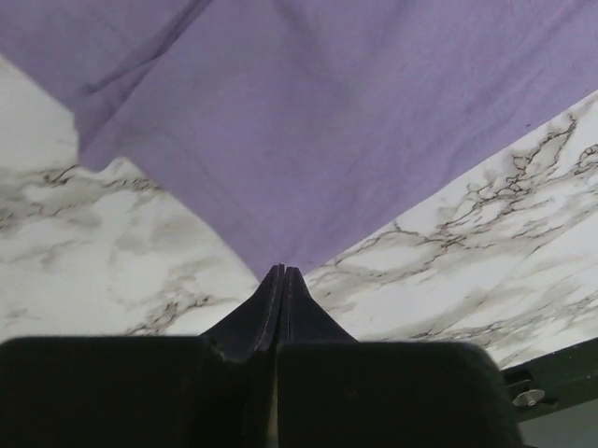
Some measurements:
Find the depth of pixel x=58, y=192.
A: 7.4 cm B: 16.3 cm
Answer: B
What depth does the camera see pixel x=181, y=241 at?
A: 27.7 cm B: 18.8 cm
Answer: B
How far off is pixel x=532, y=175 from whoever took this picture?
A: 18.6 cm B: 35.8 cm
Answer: A
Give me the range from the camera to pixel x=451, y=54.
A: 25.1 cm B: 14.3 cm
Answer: B
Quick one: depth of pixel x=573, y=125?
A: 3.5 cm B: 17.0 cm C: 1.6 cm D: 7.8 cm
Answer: B
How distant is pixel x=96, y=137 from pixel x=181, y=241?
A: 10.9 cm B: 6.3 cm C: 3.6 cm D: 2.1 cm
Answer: B
